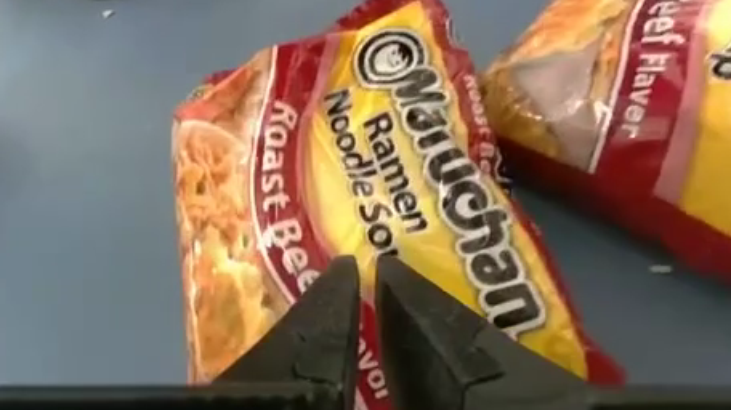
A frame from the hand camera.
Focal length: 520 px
What is the depth value of the spot at pixel (311, 120)? Reply in plain English.

The spot at pixel (311, 120) sits 145 mm from the camera.

which one is more distant the spot at pixel (10, 375) or the spot at pixel (650, 2)
Reply in plain English.

Of the spot at pixel (10, 375) and the spot at pixel (650, 2), the one sitting further away is the spot at pixel (10, 375).

Need depth of the spot at pixel (242, 112) from the camera. Reply in plain English.

The range from the camera to the spot at pixel (242, 112) is 150 mm.

How far does the spot at pixel (10, 375) sit from the spot at pixel (241, 111)? Reply in plain English.

The actual distance between the spot at pixel (241, 111) and the spot at pixel (10, 375) is close to 137 mm.

Please tell me the depth of the spot at pixel (194, 98) as seen from the camera. Reply in plain English.

The spot at pixel (194, 98) appears at a camera distance of 158 mm.

How far does the camera sit from the spot at pixel (496, 76)? Reply in plain English.

From the lens, the spot at pixel (496, 76) is about 162 mm away.

